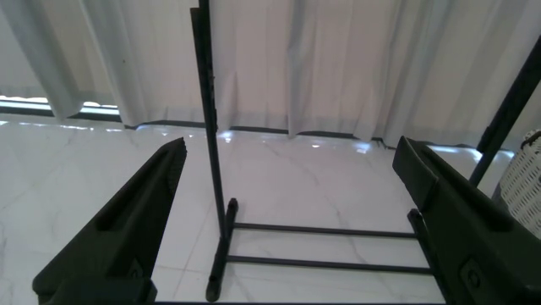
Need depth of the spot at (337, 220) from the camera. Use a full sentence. Seen from the camera, the spot at (337, 220) lies at a depth of 3.5 ft.
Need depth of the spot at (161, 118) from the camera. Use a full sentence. Seen from the camera, the spot at (161, 118) lies at a depth of 5.4 ft.
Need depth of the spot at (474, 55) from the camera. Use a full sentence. Seen from the camera, the spot at (474, 55) lies at a depth of 4.1 ft.
